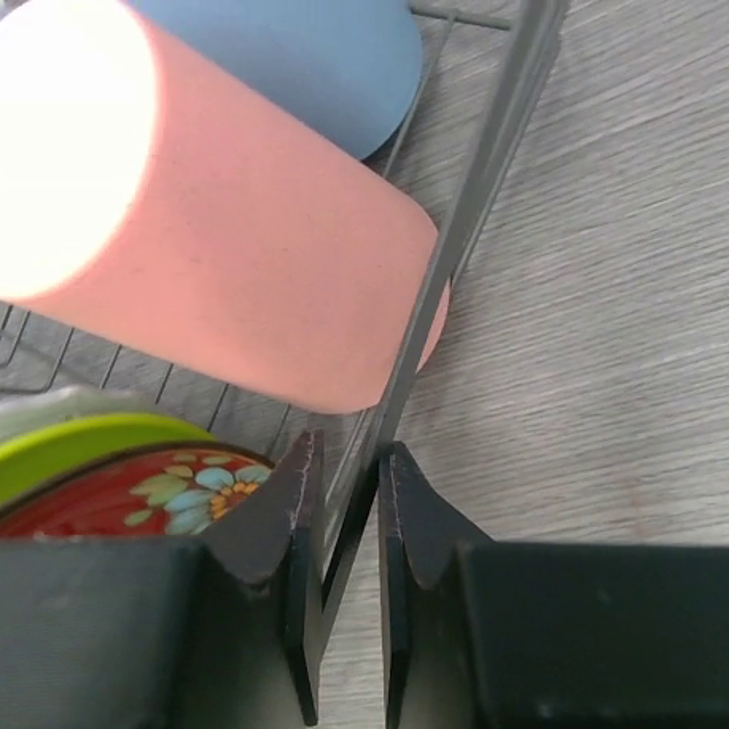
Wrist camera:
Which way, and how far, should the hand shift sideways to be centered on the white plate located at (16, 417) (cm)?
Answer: I'd say 8.8 cm left.
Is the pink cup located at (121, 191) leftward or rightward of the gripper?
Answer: Going by the photo, left.
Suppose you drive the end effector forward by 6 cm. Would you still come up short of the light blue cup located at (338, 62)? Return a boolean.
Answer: True
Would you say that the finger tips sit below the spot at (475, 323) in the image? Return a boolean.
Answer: True.
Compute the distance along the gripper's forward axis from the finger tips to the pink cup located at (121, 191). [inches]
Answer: 0.3 in forward.
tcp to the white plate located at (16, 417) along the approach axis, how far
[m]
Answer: Close to 0.013 m.
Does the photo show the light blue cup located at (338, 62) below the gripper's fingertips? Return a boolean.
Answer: False.
